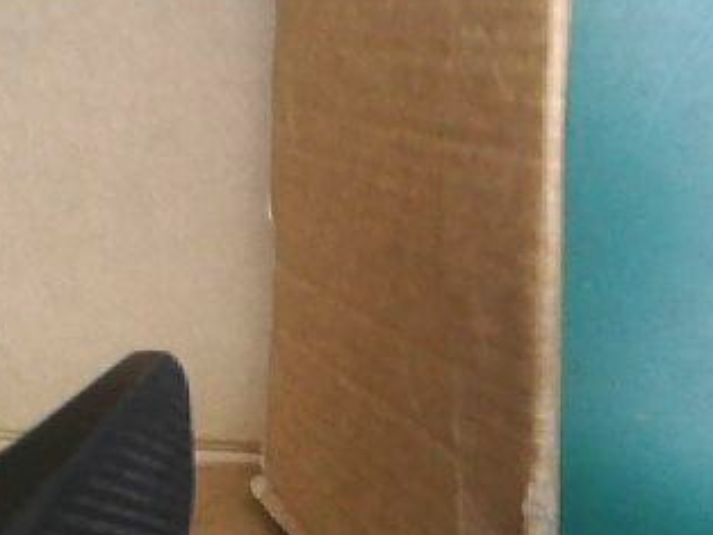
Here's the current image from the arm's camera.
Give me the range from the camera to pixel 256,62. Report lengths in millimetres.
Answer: The camera is 254 millimetres from pixel 256,62.
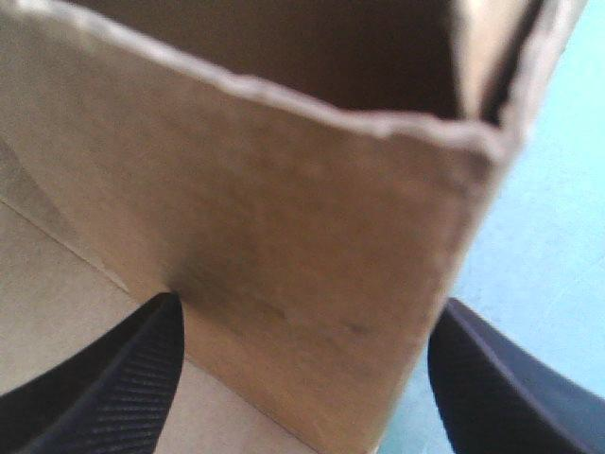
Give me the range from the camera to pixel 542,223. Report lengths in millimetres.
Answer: The camera is 232 millimetres from pixel 542,223.
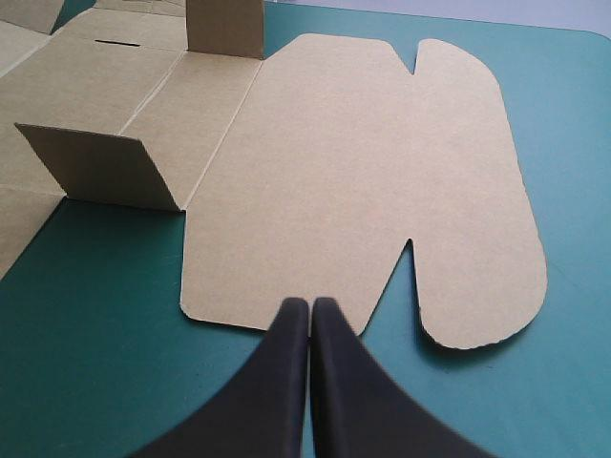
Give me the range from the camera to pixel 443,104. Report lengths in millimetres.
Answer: The camera is 511 millimetres from pixel 443,104.
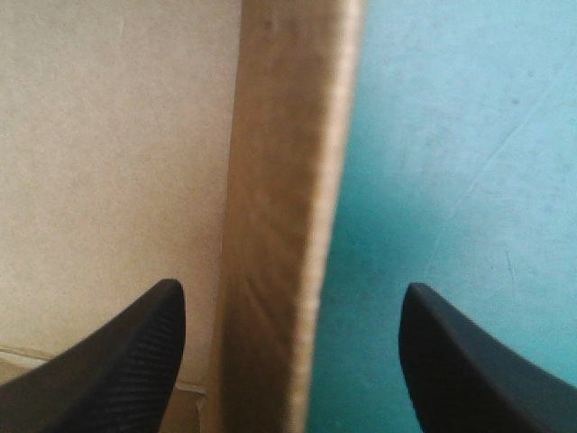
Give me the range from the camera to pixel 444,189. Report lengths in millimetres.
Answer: The camera is 151 millimetres from pixel 444,189.
